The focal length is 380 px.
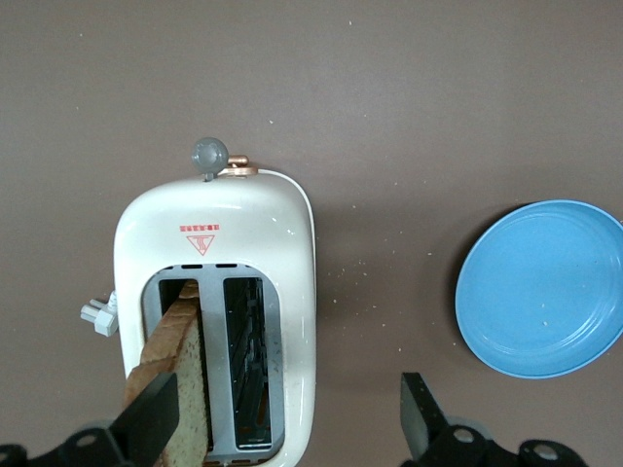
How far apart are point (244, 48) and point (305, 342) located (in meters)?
0.281

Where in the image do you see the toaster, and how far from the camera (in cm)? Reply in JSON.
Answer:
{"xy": [215, 233], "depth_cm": 23.1}

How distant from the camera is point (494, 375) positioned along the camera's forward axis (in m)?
0.439

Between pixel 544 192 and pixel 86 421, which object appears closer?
pixel 544 192

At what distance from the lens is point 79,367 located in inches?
16.62

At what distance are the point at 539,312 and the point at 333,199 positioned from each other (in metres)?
0.265

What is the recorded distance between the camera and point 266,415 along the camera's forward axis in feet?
0.931

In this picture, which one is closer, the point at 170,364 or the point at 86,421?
the point at 170,364

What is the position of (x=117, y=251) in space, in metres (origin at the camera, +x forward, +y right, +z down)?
(0.235, -0.124, 0.009)

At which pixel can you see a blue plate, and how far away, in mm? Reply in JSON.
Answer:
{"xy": [545, 288], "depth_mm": 414}

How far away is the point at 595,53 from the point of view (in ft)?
1.211

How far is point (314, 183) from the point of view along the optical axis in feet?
1.275

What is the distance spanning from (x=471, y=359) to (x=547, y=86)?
0.303 metres

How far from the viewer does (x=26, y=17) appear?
1.148 feet

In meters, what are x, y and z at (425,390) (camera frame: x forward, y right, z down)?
(0.132, 0.039, 0.054)

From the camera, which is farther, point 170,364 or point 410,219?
point 410,219

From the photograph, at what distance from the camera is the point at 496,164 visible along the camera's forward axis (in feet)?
1.277

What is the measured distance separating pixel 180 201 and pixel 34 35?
0.277 metres

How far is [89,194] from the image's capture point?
38.4 cm
